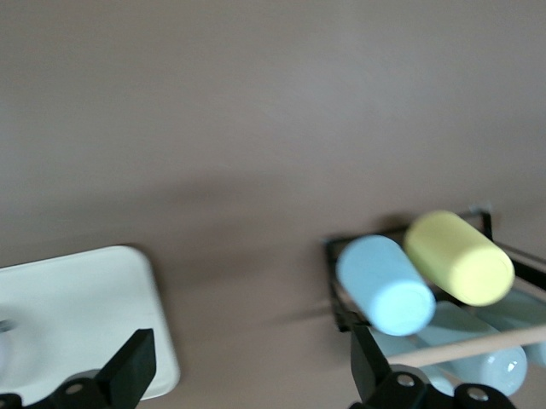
Where in the image can you see the yellow cup?
(461, 258)
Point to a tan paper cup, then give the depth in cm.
I'd need a view that shows the tan paper cup, and this one doesn't.
Find a light blue cup and give the pixel.
(384, 285)
Give the pixel coordinates of any rod.
(477, 346)
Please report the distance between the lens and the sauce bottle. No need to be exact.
No sauce bottle in view, so I can't say.
